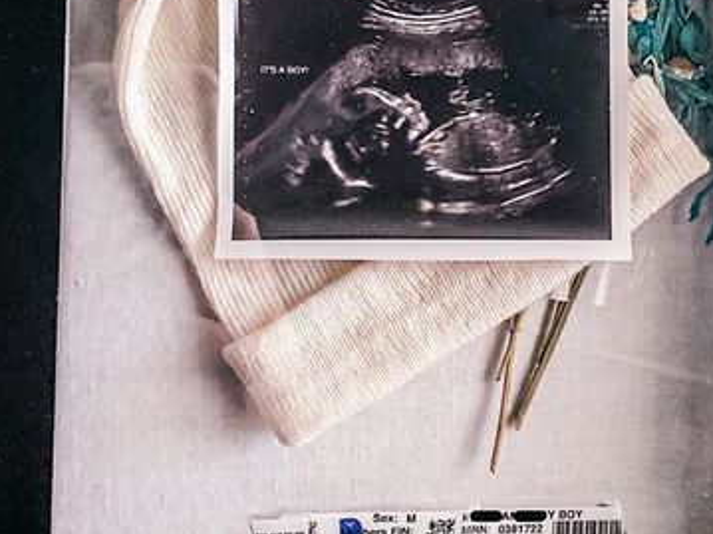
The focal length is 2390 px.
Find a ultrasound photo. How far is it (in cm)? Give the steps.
Position in the image: (422, 100)
Endpoints: (223, 92), (624, 104)
Size in the image = √((624 - 223)² + (104 - 92)²) = 401 px
Real size ≈ 9.7 cm
Depth = focal length · real size / size in the image = 2390 · 9.7 / 401 = 57.8 cm
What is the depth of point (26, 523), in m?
0.562
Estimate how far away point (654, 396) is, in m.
0.607
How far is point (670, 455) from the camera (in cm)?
60.7
